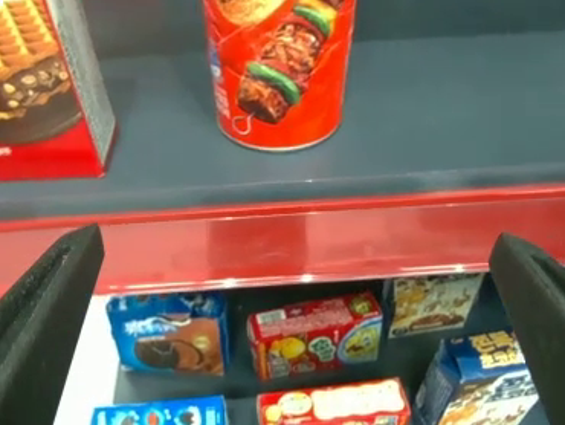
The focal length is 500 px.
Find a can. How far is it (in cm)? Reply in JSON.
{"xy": [278, 34], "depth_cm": 20.0}
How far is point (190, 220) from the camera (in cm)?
22.2
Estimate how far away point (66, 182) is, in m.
0.232
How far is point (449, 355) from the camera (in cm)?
44.1
